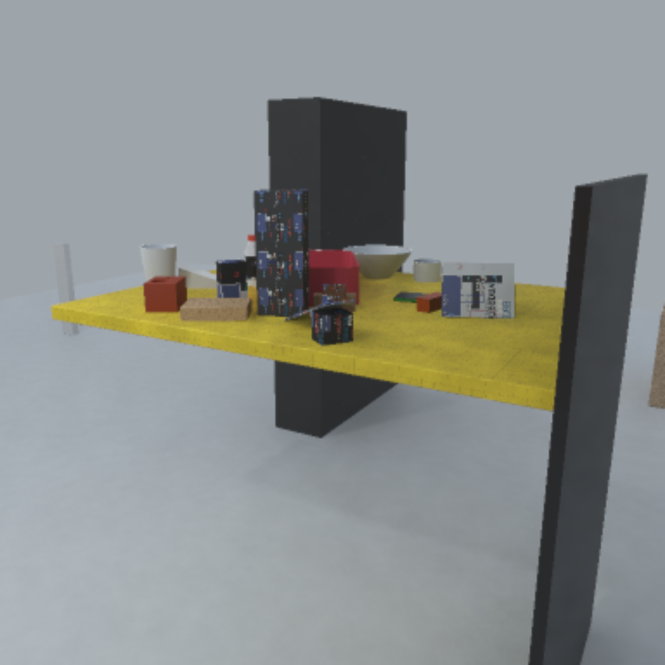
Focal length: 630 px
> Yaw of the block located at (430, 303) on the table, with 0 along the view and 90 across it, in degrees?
40 deg.
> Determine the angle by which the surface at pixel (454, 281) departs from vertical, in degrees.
25 deg.
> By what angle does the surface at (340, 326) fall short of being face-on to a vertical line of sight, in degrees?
90 deg.
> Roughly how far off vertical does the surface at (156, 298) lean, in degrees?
0 deg.
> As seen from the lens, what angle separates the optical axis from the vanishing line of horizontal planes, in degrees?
15 deg.
